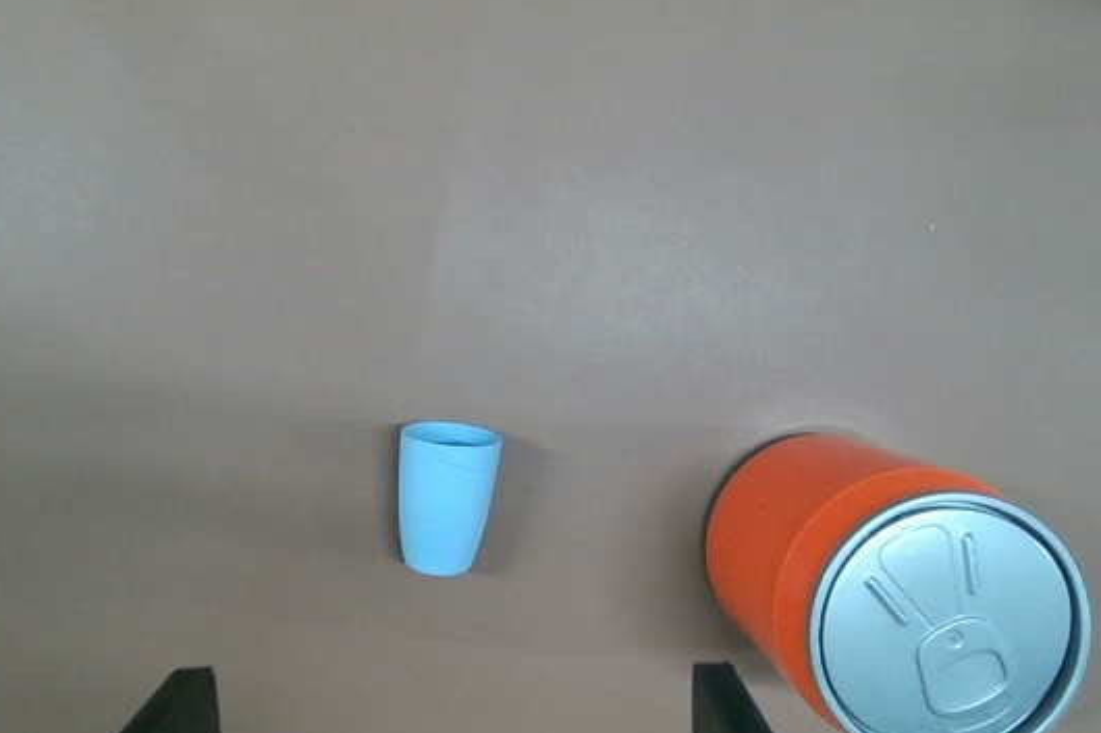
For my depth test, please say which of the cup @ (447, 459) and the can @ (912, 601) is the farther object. cup
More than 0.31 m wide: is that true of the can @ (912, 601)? no
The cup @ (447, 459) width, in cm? 6.9
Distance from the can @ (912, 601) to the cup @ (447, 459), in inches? 12.2
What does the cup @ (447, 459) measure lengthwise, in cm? 12.2
